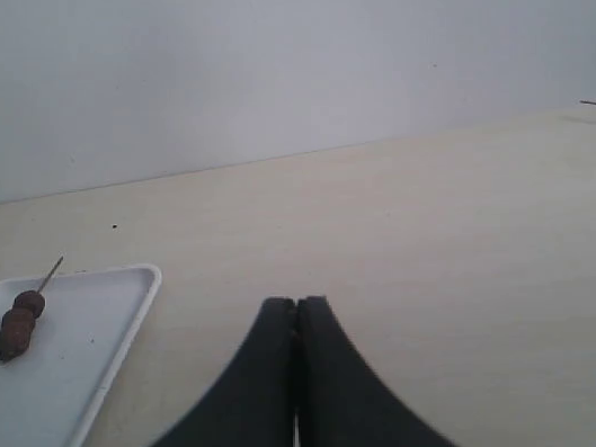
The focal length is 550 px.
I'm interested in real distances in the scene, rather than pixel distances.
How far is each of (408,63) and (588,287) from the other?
1.078 feet

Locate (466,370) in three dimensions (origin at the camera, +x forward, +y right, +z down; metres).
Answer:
(0.351, 0.103, 0.090)

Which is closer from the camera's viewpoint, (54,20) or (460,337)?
(460,337)

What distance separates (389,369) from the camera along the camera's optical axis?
36.4cm

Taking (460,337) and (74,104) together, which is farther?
(74,104)

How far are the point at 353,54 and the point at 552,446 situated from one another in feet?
1.458

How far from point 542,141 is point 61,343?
0.498 metres

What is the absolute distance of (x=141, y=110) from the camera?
0.668m

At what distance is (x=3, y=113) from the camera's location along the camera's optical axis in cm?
67.8

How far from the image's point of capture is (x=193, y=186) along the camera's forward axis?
26.35 inches

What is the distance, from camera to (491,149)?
0.591 meters

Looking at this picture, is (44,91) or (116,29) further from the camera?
(44,91)

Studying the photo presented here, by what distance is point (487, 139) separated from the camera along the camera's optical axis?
61.3 centimetres

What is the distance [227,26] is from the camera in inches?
23.78

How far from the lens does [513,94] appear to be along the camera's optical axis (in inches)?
24.98

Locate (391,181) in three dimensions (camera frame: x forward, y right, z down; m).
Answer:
(0.577, 0.097, -0.044)

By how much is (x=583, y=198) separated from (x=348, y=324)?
238 millimetres

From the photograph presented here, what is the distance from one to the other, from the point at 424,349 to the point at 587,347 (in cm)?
9.7

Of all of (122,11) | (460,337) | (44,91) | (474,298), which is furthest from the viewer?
(44,91)

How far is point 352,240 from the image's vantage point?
1.640 feet

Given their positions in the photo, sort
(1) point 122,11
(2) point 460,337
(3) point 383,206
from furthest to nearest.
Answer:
(1) point 122,11 > (3) point 383,206 > (2) point 460,337

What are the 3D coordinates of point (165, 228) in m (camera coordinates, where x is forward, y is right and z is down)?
(0.593, -0.142, 0.005)

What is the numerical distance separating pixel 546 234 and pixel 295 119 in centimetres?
32.4
